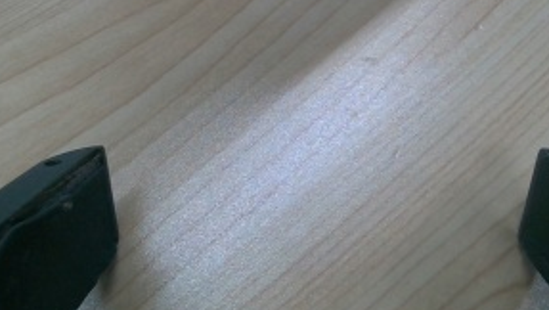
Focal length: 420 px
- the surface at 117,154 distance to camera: 4.2 inches
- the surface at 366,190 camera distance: 4.0 inches
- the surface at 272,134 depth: 4.3 inches
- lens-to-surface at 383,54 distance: 4.7 inches
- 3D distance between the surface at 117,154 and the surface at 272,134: 1.6 inches
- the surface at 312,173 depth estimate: 4.1 inches
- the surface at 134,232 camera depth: 3.9 inches
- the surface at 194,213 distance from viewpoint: 4.0 inches
